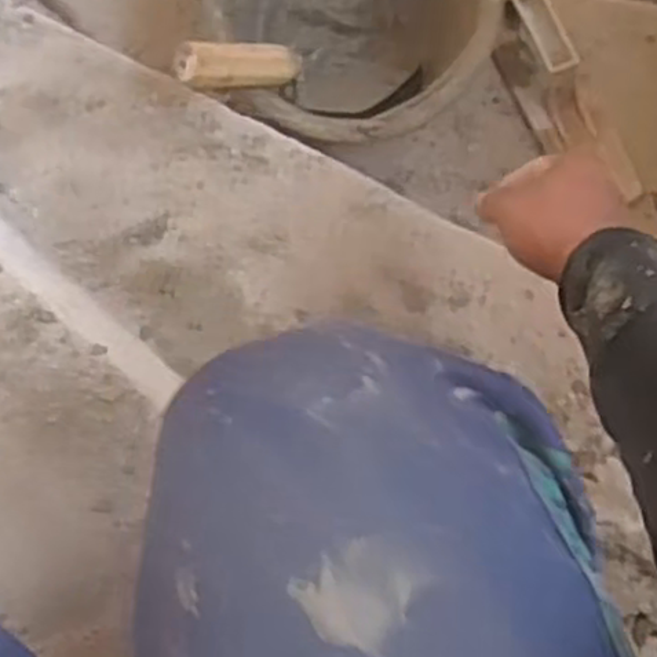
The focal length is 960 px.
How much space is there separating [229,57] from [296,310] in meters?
0.21

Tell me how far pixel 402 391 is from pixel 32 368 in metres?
0.36

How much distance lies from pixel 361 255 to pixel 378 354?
1.534ft

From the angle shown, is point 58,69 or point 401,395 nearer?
point 401,395

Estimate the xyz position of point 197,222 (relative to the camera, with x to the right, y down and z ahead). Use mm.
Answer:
(-111, -91, 812)

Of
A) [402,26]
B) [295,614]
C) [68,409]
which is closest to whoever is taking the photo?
[295,614]

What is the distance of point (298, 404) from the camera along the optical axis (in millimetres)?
329

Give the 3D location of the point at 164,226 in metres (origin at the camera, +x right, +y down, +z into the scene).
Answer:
(-0.139, -0.087, 0.810)

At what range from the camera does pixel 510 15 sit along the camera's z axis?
3.325 feet

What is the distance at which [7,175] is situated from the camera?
808mm

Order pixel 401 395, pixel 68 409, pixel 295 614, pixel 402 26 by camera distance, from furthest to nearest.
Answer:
pixel 402 26
pixel 68 409
pixel 401 395
pixel 295 614

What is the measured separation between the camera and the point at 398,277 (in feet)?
2.66

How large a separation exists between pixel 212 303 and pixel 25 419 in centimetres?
21.9

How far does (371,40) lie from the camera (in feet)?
3.23

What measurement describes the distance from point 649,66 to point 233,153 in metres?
0.47

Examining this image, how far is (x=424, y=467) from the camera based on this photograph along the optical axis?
0.33 meters

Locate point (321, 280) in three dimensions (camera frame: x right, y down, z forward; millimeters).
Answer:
(-6, -41, 818)

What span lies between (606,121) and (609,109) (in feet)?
0.07

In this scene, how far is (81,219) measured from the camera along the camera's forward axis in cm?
80.5

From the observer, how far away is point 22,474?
2.092 feet

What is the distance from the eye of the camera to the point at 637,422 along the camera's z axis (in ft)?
1.48

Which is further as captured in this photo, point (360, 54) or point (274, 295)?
point (360, 54)
